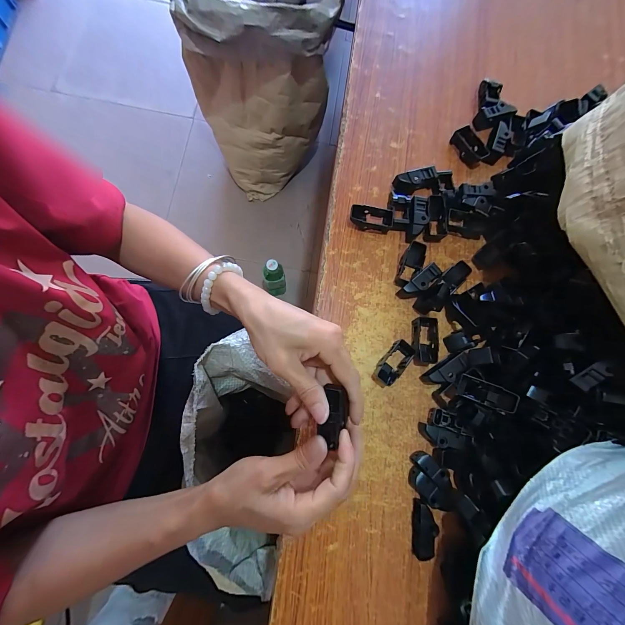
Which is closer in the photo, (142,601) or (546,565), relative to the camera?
(546,565)

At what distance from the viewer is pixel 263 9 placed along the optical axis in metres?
0.533

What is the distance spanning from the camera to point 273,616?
256mm

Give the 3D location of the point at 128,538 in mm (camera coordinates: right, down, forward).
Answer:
(-148, 182, 227)

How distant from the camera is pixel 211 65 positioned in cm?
67.9

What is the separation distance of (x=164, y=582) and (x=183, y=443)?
0.215 m

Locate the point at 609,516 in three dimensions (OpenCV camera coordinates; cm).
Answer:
(19.8, 13.6, 18.8)

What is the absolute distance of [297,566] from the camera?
0.875 feet

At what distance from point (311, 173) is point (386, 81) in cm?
63.5

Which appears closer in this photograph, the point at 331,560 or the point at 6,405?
the point at 6,405

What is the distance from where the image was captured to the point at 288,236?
101.0cm

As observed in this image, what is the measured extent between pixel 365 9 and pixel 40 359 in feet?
1.864

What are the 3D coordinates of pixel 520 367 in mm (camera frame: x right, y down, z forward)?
(203, 54, 276)

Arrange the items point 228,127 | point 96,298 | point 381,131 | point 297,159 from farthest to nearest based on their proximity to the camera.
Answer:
point 297,159, point 228,127, point 381,131, point 96,298

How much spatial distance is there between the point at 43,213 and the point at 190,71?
74.3 cm

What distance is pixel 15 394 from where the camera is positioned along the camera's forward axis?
0.194 metres

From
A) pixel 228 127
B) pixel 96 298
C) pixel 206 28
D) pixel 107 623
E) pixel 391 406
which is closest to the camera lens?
pixel 96 298

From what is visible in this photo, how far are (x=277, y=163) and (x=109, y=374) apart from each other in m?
0.793

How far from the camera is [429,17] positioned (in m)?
0.407

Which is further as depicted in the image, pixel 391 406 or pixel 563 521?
pixel 391 406

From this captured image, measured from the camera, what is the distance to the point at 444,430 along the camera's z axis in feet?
0.940

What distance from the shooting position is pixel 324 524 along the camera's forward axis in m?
0.276

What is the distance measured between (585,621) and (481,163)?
1.398 feet
